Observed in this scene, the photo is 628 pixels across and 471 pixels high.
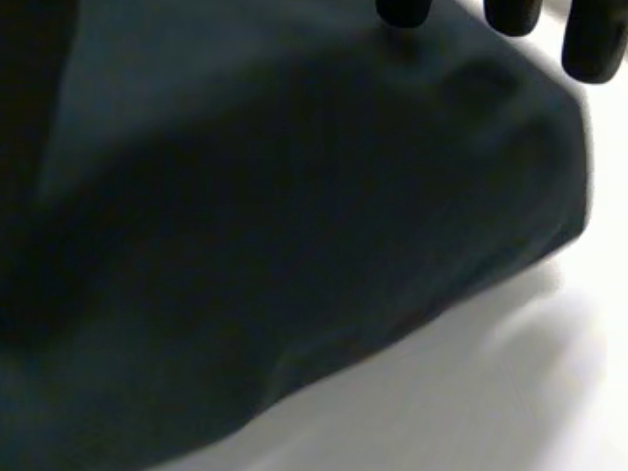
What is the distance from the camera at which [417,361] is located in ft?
0.612

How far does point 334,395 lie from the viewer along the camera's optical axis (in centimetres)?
16.9

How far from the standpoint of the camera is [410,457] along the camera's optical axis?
0.526ft

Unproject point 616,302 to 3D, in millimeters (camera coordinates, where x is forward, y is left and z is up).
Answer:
(239, -110, -24)

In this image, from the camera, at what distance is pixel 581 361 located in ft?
0.678

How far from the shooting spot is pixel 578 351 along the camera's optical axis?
0.690ft

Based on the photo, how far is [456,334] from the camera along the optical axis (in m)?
0.201

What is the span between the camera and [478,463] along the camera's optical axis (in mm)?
164

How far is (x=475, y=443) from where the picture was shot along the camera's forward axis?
169 mm

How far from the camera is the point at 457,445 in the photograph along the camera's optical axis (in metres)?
0.167
